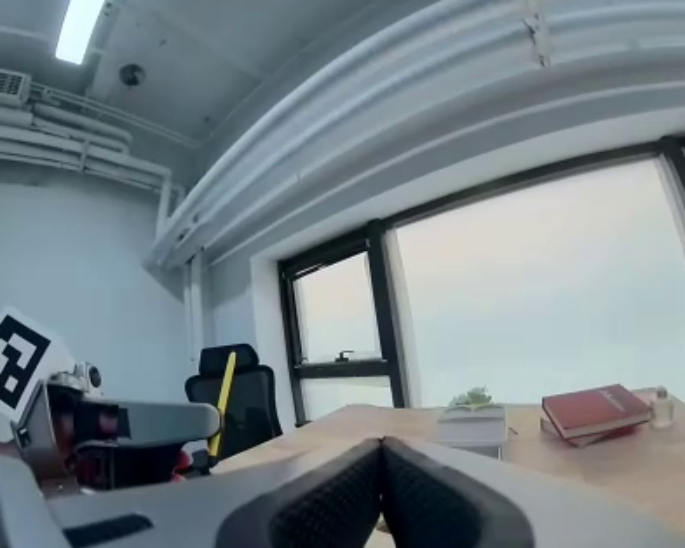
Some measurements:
Answer this for the image: the spot at pixel (x=197, y=149) closer to the camera than the spot at pixel (x=454, y=409)?
A. No
B. Yes
A.
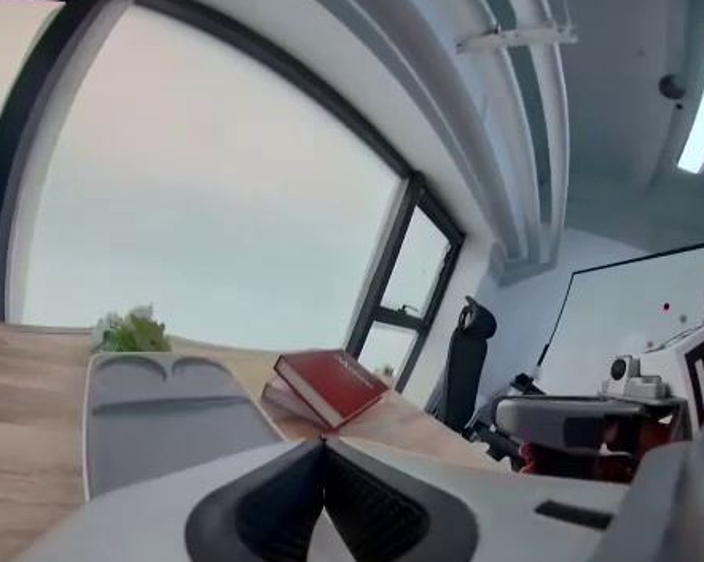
Answer this for the image: the spot at pixel (x=305, y=118) closer to the camera than the spot at pixel (x=402, y=276)?
A. No
B. Yes
B.
